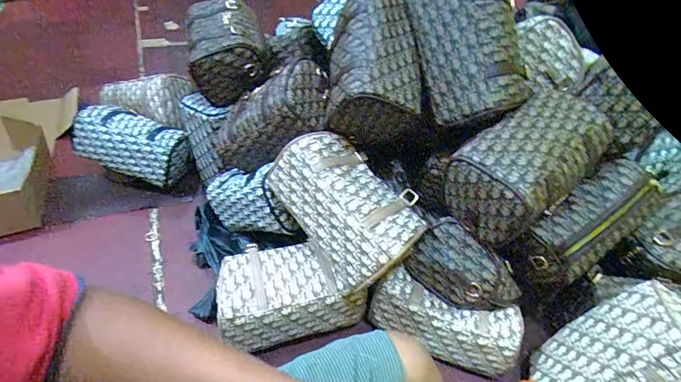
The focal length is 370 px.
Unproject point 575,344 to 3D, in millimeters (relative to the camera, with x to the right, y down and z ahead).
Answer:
(331, 216, 526)

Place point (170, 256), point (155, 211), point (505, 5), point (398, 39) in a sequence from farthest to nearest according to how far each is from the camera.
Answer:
point (155, 211) > point (170, 256) > point (398, 39) > point (505, 5)

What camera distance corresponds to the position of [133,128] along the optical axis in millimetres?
854

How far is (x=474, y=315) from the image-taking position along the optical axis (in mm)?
570

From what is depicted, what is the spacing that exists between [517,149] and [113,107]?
2.863 feet

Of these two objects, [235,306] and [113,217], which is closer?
[235,306]

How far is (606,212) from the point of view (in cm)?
53.5

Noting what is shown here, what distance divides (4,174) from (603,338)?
119.0cm

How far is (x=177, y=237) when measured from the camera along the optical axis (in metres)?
0.800

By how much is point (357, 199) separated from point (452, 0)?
303mm

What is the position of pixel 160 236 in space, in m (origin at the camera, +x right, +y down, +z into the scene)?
(-0.388, 0.099, 0.806)

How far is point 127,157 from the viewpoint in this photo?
85.1 cm

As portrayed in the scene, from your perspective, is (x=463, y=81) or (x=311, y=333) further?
(x=311, y=333)

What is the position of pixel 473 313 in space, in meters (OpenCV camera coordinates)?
(0.204, 0.188, 0.574)

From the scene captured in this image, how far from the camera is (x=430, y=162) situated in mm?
601

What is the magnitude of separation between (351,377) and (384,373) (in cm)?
3.6

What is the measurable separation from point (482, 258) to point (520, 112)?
218 mm

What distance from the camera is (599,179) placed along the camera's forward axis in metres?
0.563

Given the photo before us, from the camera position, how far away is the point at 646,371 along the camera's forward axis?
17.16 inches

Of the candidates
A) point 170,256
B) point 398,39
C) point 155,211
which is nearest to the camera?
point 398,39

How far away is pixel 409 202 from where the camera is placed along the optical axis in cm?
59.0

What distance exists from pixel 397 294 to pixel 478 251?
14.0 centimetres

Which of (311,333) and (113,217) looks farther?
(113,217)
